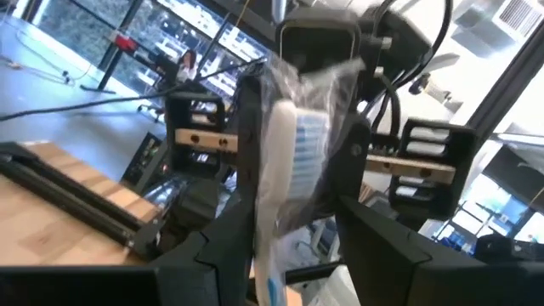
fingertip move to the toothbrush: Left by 0.4 centimetres; up by 3.1 centimetres; back by 2.3 centimetres
